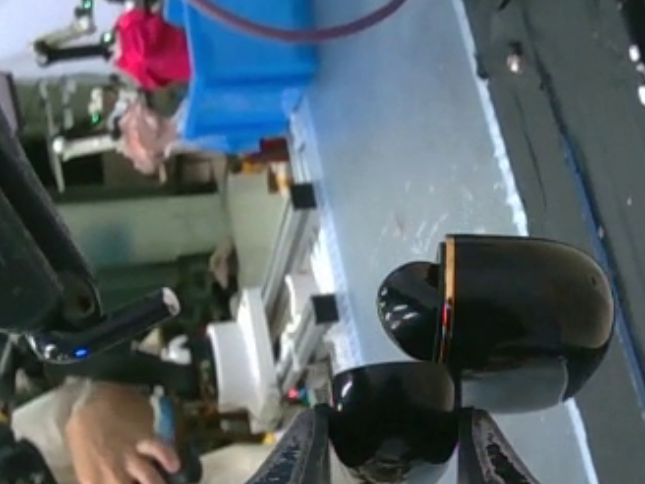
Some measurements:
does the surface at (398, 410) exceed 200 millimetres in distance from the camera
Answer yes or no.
no
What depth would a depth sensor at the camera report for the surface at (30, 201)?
186 millimetres
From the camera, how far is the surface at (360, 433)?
128 millimetres
